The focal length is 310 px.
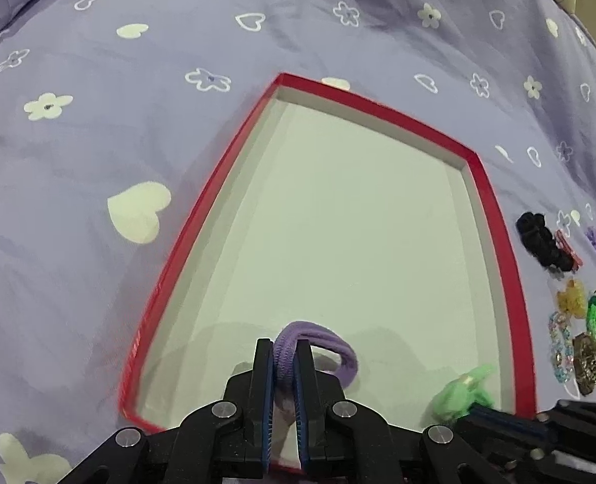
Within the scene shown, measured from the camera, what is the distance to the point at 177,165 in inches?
7.05

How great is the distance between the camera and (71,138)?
0.539ft

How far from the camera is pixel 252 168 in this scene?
20.3 centimetres

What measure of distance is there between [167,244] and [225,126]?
0.109 meters

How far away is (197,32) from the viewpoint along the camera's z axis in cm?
28.0

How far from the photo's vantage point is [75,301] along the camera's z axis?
115mm

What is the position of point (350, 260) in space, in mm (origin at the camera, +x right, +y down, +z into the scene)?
(31, 11, 183)

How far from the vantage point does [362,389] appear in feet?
0.453

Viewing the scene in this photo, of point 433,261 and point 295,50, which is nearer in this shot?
point 433,261

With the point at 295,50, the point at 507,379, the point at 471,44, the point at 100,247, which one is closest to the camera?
the point at 100,247

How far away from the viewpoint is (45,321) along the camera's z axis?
10.2 cm

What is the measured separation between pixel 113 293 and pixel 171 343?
0.037 metres

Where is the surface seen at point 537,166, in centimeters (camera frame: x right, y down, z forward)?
(39.5, -13.4, 39.4)

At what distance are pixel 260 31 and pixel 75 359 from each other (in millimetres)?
371

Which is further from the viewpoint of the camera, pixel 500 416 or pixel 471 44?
pixel 471 44

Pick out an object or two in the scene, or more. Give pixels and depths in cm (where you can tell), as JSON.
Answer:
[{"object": "purple hair tie", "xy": [331, 345]}, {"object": "bedspread", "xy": [43, 190], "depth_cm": 13.8}]

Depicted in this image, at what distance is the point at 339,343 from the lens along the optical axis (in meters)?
0.127

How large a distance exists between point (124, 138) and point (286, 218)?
0.122 meters
